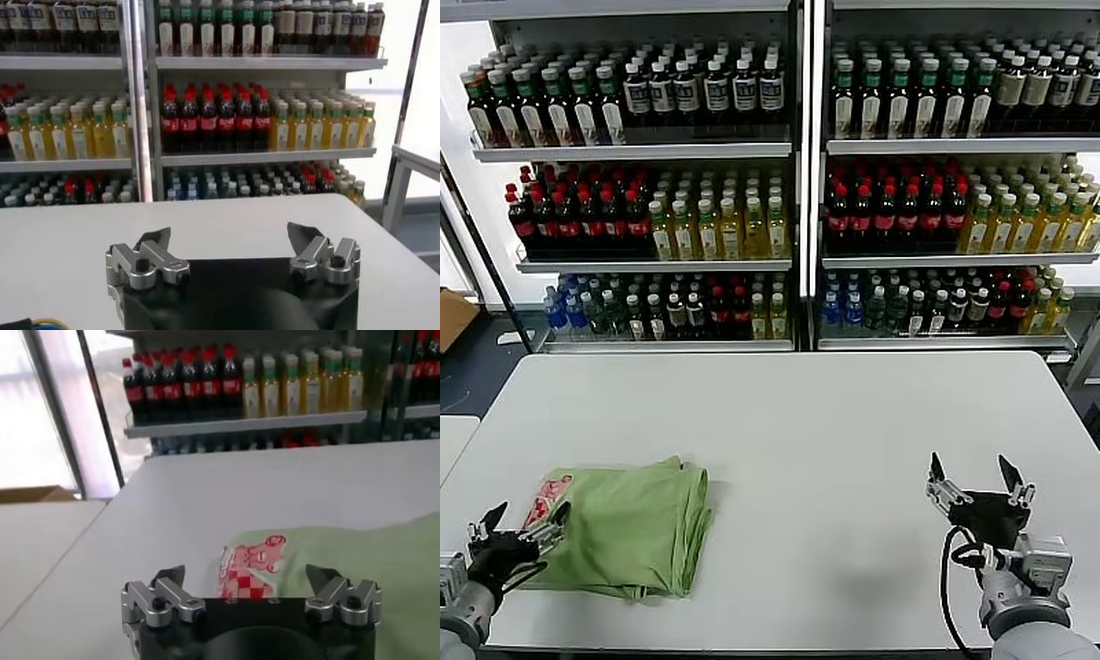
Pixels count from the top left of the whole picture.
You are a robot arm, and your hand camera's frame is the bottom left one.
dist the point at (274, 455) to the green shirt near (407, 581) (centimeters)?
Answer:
34.2 centimeters
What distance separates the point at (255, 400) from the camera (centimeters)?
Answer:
106.7 centimeters
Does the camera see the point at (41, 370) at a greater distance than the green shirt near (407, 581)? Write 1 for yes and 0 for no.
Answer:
1
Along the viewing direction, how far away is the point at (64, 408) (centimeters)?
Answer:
182.1 centimeters
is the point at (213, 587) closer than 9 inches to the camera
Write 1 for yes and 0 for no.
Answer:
0
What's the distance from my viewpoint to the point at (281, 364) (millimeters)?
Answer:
1076 millimeters
